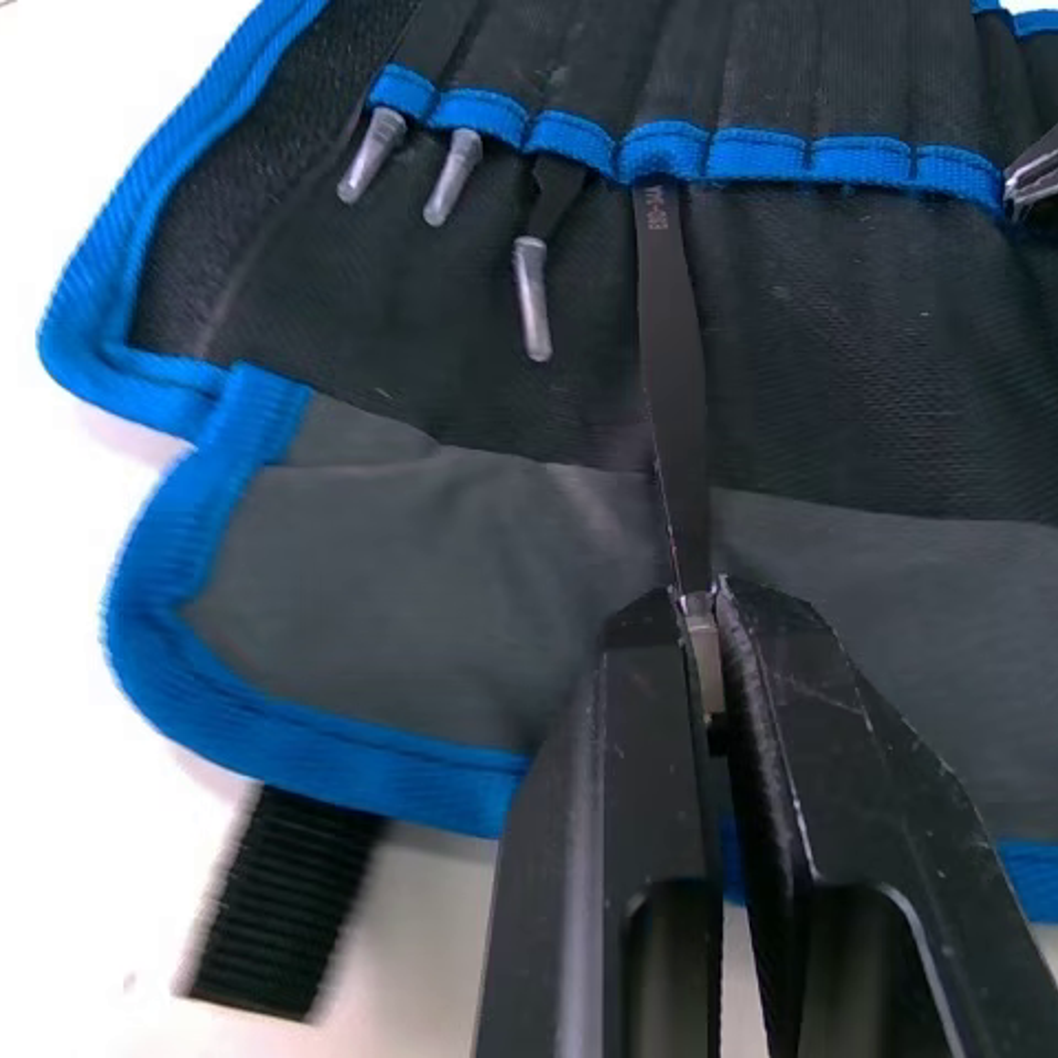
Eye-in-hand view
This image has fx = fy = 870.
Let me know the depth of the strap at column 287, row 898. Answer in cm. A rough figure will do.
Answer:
About 9 centimetres
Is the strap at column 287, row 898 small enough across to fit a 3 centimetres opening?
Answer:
Yes
